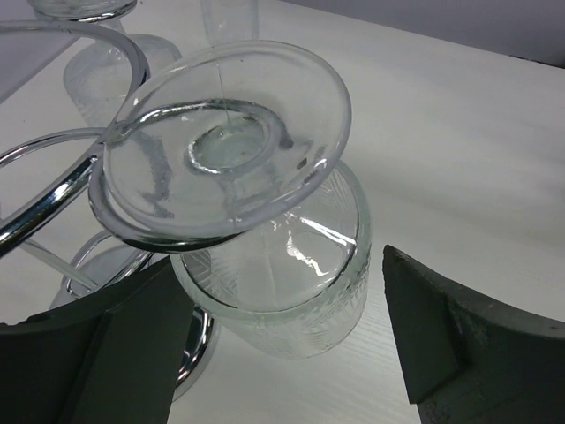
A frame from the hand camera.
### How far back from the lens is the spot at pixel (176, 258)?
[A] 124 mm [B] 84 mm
A

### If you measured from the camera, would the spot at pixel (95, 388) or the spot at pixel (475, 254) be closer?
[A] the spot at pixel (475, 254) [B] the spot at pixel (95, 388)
B

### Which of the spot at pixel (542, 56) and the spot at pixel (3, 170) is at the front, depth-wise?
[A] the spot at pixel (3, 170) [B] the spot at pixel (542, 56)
A

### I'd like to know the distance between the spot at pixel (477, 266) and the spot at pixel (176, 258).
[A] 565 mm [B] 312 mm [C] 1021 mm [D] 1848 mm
B

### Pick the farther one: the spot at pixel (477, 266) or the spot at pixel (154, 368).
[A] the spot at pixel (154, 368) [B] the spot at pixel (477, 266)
B

